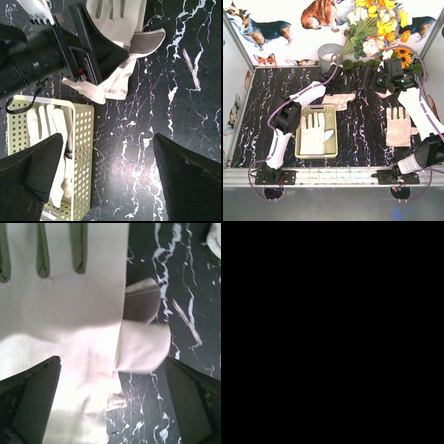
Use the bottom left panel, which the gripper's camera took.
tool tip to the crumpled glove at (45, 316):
7.2 cm
